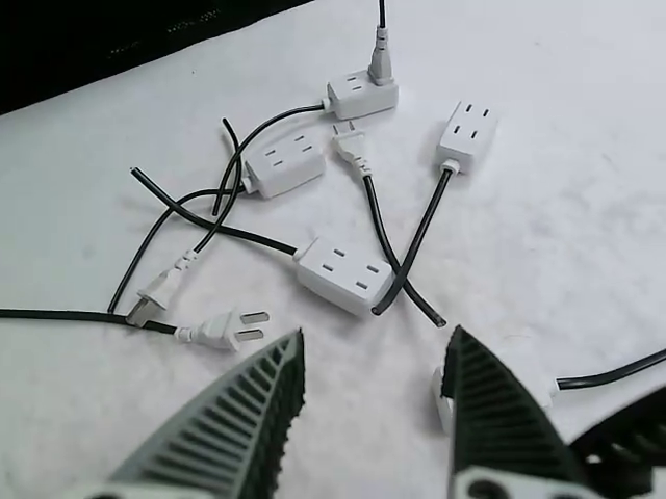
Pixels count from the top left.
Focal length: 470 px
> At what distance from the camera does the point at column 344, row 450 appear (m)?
around 0.206 metres
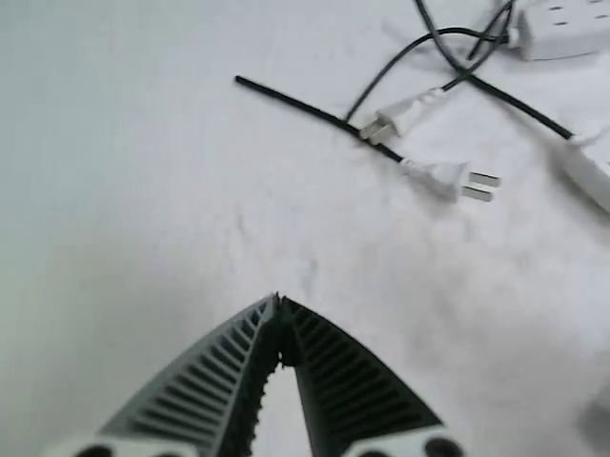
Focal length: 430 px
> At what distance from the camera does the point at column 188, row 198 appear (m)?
around 0.240 metres
